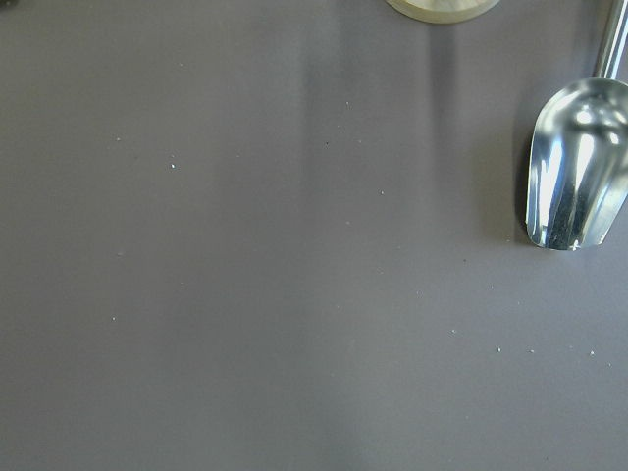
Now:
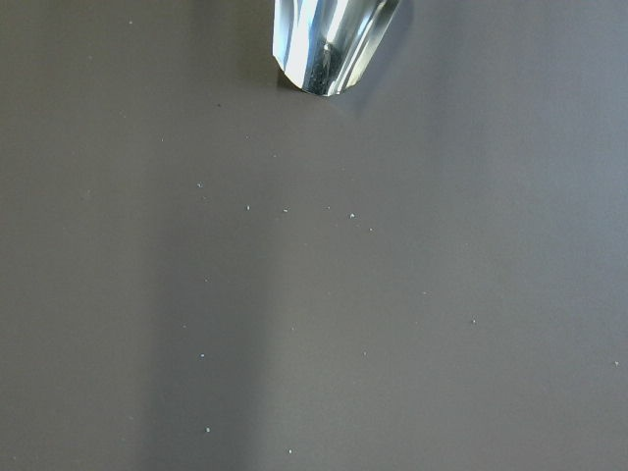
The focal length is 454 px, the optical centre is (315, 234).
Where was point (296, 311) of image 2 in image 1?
[551, 443]
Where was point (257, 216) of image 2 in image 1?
[508, 357]
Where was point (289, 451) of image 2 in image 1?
out of view
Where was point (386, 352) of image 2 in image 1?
out of view
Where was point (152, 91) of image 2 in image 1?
[405, 250]
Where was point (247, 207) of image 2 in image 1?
[498, 349]
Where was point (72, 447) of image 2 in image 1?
out of view
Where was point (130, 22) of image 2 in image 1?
[382, 191]
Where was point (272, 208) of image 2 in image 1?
[520, 349]
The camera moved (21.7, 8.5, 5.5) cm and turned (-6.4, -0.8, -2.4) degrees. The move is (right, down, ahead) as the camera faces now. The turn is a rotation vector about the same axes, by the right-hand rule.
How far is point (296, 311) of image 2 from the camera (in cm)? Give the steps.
In image 1: (551, 443)
Lens distortion: small
With the camera's turn undone = (551, 443) rotated by (6.4, 0.8, 2.4) degrees = (541, 395)
Disparity in x = 541 - 296 = 245 px
Pixels from centre = 541 - 315 = 226 px
Depth = (focal length * move right - pixels from centre * move ahead) / disparity = (454 * 21.7 - 226 * 5.5) / 245 = (9851.8 - 1243) / 245 = 8608.8 / 245 = 35.1 cm
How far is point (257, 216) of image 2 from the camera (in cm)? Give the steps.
In image 1: (508, 357)
Lens distortion: small
With the camera's turn undone = (508, 357) rotated by (6.4, 0.8, 2.4) degrees = (507, 312)
Disparity in x = 507 - 257 = 250 px
Pixels from centre = 507 - 315 = 192 px
Depth = (focal length * move right - pixels from centre * move ahead) / disparity = (454 * 21.7 - 192 * 5.5) / 250 = (9851.8 - 1056) / 250 = 8795.8 / 250 = 35.2 cm
